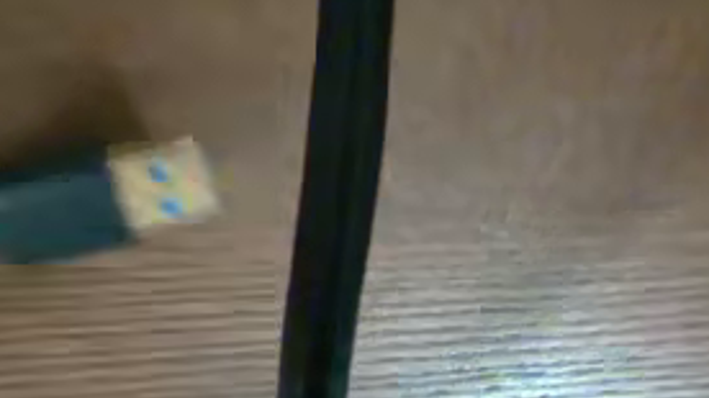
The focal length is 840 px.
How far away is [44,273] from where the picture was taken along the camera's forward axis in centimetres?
12.3

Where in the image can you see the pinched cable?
[342, 157]

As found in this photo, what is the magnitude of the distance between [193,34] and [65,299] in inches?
1.76

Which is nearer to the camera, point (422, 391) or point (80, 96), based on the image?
point (80, 96)

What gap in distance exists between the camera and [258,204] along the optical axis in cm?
13.2

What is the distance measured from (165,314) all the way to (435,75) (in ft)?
0.190

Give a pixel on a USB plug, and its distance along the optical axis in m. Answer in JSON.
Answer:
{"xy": [155, 186], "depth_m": 0.123}

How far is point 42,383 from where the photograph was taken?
125 millimetres

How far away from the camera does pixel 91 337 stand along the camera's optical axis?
0.126 meters

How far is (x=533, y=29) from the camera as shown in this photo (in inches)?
5.58

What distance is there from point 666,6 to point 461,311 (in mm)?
64

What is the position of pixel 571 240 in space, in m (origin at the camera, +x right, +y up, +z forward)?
(0.038, -0.007, 0.148)

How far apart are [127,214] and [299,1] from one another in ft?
0.138

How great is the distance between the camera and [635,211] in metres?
0.151

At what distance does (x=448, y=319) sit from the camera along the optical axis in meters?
0.143

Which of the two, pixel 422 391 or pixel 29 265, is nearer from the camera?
pixel 29 265

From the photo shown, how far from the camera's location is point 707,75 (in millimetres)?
152

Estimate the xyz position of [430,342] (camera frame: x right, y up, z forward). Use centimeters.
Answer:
(1.3, -2.5, 14.3)
